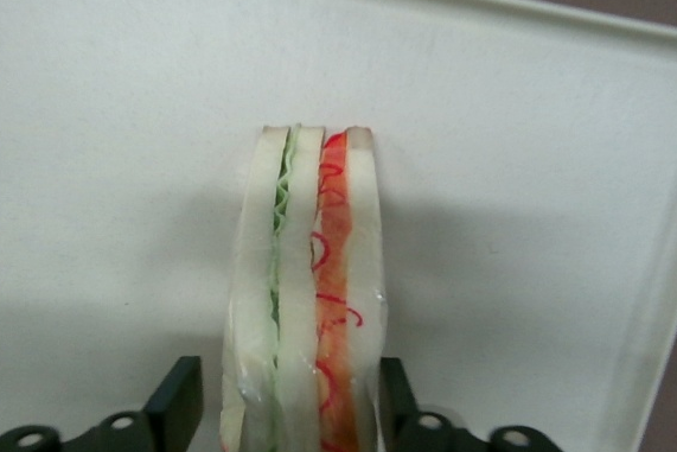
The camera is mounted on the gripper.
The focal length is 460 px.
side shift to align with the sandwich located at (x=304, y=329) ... 0.005 m to the right
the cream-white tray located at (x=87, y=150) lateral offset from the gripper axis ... 0.088 m to the left
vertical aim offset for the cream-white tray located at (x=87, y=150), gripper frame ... 0.079 m up
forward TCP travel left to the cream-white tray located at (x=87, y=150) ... 0.042 m
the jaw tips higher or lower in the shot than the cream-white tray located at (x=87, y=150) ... lower
